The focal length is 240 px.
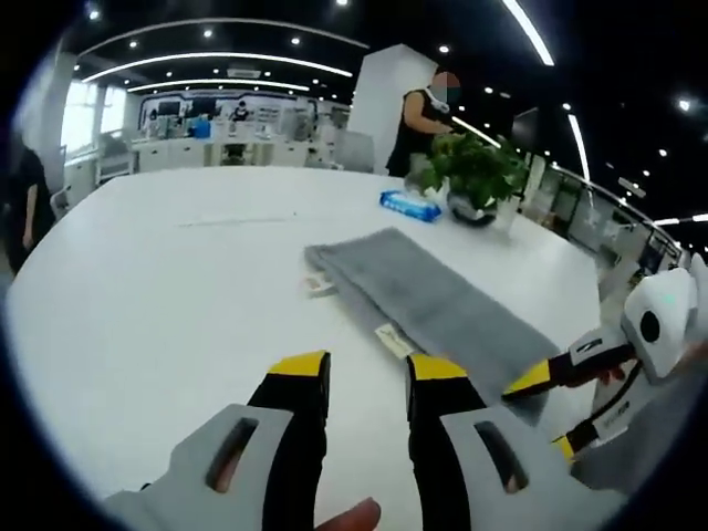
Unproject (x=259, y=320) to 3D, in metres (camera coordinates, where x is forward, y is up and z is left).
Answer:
(0.201, -0.060, 0.098)

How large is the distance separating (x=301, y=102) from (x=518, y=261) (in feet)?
20.676

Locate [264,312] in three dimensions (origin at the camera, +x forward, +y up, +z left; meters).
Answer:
(0.212, -0.054, 0.096)

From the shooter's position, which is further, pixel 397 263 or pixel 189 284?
pixel 397 263

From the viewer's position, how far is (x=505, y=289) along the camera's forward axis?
1.201ft

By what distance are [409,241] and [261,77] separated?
249.71 inches

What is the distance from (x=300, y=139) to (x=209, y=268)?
3.384 meters

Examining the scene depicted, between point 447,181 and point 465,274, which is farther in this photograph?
point 447,181

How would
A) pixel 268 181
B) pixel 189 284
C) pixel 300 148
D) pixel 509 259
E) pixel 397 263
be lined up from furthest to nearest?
pixel 300 148 > pixel 268 181 > pixel 509 259 > pixel 397 263 > pixel 189 284

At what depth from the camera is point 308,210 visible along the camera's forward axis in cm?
49.1

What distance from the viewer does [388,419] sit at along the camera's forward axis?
5.59 inches

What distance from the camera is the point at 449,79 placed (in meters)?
1.388

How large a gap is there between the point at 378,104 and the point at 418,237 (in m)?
3.494

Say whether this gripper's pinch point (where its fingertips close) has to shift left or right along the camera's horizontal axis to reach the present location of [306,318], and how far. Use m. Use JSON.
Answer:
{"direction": "left", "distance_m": 0.053}

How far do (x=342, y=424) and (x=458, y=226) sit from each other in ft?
2.112

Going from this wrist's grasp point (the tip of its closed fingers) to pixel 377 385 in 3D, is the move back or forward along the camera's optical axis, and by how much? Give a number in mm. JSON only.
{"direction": "forward", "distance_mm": 45}

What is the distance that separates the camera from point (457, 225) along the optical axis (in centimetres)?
68.0

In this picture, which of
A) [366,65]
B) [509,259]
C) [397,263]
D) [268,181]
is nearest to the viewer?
[397,263]

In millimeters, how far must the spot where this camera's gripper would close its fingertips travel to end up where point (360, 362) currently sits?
74

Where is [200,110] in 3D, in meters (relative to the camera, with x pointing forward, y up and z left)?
(3.576, 3.344, 3.698)

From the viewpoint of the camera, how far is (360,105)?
343.2 cm

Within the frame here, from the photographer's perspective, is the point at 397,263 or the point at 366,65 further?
the point at 366,65

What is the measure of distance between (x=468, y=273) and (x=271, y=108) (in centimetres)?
622.9

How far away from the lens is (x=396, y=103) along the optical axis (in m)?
2.845

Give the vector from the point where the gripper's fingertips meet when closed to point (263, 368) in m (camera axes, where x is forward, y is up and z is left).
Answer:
(0.033, -0.037, 0.076)

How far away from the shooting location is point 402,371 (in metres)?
0.186

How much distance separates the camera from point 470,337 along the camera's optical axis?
221mm
